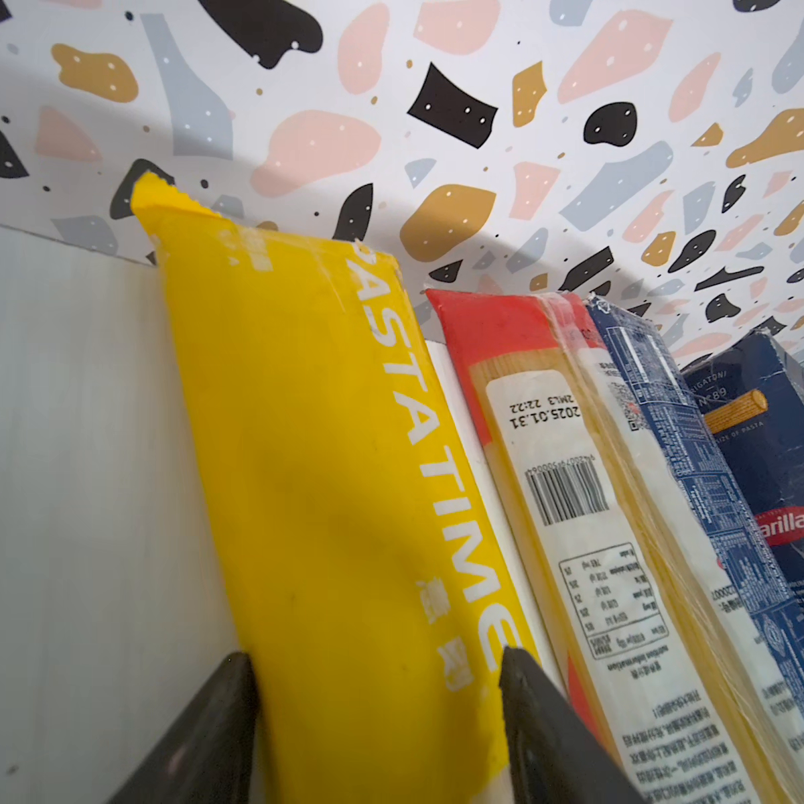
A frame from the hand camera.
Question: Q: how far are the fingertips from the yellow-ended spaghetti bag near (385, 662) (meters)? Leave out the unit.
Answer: 0.004

